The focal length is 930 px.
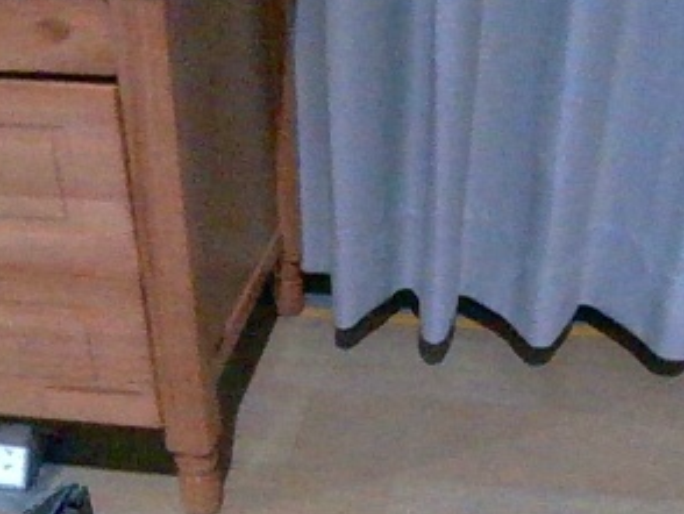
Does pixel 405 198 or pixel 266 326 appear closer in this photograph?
pixel 405 198

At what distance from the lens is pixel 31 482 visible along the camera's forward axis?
2.858ft

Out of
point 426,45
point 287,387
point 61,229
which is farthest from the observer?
point 287,387

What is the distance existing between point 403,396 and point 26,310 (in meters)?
0.459

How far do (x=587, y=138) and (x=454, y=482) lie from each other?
36.2cm

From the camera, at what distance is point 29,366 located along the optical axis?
2.474 feet

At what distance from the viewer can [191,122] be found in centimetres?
68.4

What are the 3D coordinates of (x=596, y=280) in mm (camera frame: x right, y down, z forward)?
(275, 25, 988)

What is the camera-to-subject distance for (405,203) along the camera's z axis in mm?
986

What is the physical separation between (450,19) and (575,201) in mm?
219

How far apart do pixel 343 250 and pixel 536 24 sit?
0.300 meters

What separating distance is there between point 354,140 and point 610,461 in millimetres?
419

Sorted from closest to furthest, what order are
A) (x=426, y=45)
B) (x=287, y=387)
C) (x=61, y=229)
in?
(x=61, y=229)
(x=426, y=45)
(x=287, y=387)

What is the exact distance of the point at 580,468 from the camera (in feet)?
3.037

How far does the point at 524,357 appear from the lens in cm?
110.0

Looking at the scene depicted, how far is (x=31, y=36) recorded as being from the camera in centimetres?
62.8

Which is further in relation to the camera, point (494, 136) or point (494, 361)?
point (494, 361)

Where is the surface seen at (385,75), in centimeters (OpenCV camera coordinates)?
(4.3, -17.6, 91.6)

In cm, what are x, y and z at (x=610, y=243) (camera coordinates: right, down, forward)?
(28.4, -1.4, 96.8)

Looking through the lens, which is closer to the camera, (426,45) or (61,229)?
(61,229)

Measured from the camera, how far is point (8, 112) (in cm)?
66.2

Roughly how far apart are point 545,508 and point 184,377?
378 millimetres

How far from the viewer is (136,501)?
0.891 m
